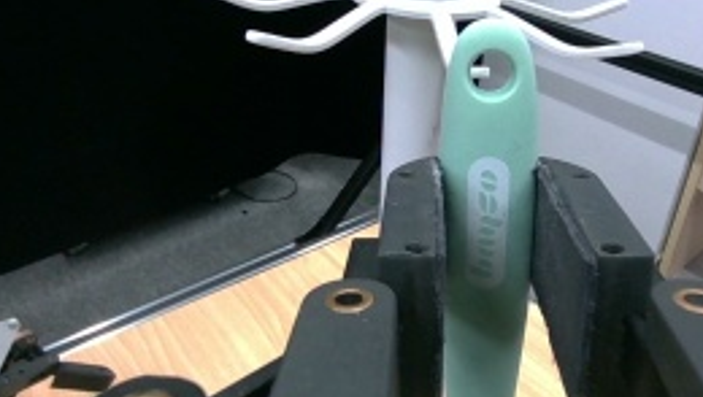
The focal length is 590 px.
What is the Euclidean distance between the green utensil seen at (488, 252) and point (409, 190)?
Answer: 0.025 m.
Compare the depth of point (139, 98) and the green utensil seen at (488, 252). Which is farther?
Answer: Point (139, 98).
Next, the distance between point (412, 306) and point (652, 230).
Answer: 1.635 m.
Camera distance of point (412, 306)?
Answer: 0.078 m.
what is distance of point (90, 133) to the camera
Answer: 1.453 m.
